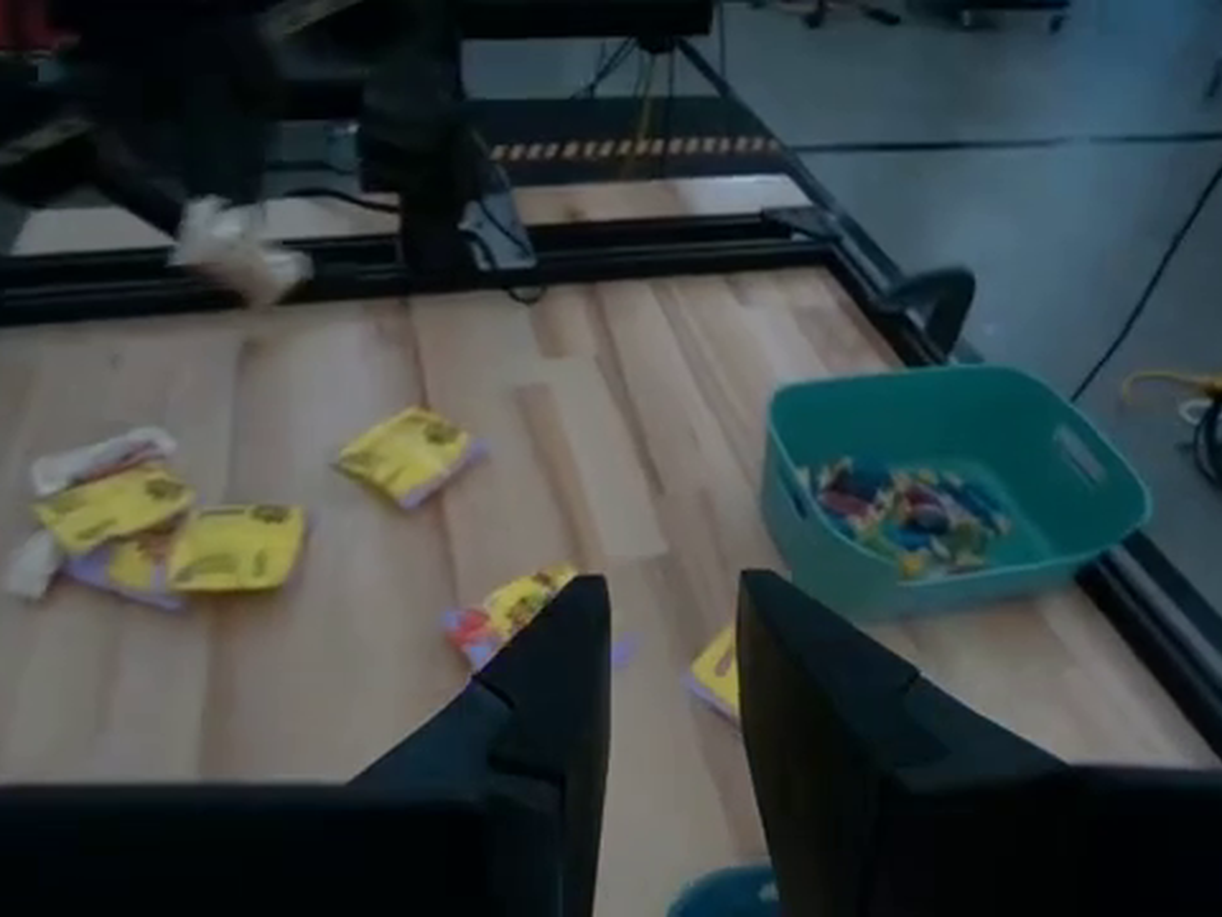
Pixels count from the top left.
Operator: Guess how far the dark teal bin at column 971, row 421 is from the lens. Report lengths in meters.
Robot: 0.568 m
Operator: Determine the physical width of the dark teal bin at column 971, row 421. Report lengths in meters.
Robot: 0.218 m
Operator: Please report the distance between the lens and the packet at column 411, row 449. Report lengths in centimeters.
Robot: 55.5 cm
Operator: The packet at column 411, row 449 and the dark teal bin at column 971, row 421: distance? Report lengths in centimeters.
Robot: 38.3 cm
